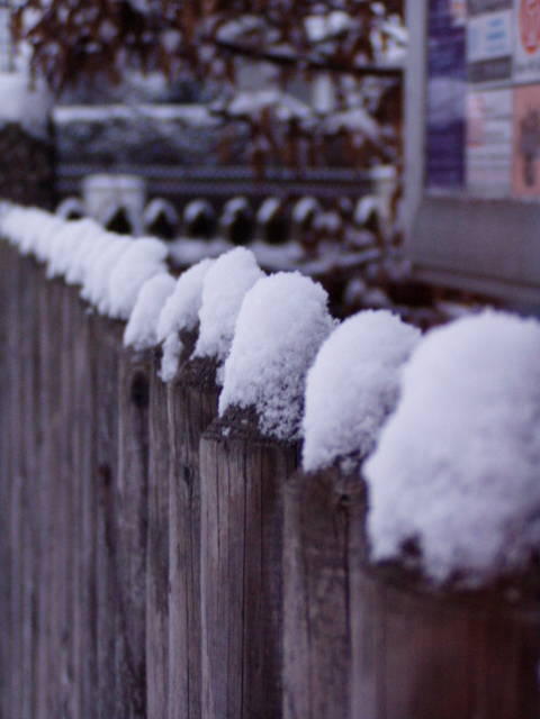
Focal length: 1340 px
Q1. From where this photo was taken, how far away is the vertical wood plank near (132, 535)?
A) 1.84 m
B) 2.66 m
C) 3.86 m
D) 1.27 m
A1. A)

